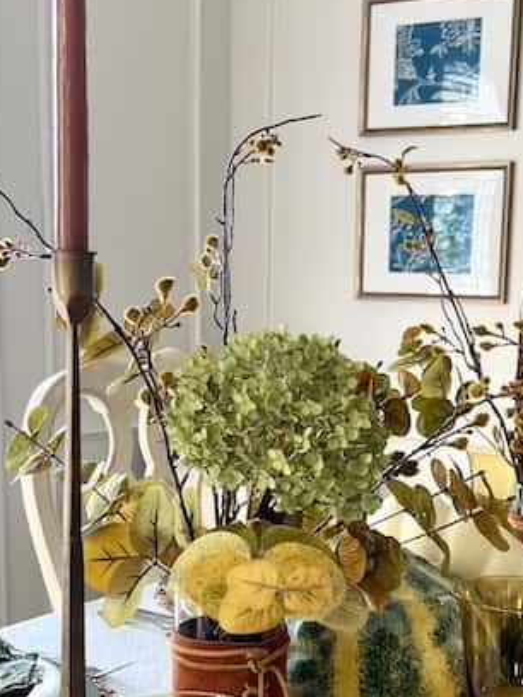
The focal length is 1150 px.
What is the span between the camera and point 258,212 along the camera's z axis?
131 inches

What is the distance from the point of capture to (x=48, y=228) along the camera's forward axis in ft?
9.19

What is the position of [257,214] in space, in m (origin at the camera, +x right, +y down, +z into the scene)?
(-0.01, -0.38, 3.34)

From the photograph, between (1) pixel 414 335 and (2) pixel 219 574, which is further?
(1) pixel 414 335

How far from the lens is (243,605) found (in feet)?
2.34

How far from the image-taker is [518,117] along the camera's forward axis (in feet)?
9.39

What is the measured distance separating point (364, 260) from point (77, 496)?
8.21 ft

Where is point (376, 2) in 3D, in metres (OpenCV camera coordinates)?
(0.30, -0.90, 3.08)

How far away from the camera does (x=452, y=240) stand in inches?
117

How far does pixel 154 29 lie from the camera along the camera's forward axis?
3155 mm

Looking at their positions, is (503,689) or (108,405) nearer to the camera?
(503,689)

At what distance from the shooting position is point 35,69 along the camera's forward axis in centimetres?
278

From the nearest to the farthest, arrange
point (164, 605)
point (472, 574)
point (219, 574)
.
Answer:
point (219, 574)
point (472, 574)
point (164, 605)

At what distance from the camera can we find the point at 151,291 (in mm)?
3260

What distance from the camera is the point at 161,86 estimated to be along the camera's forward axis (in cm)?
319

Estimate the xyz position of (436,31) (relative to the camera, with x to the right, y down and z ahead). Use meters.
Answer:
(0.45, -0.80, 2.99)

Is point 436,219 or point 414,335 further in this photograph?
point 436,219

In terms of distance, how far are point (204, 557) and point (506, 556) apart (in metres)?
0.41

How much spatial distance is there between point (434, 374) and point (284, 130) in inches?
94.5

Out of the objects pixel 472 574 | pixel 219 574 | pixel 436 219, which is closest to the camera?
pixel 219 574

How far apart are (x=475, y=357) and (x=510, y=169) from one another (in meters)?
1.87

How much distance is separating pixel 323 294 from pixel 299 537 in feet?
8.15

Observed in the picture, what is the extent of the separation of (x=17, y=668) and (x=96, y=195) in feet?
7.04
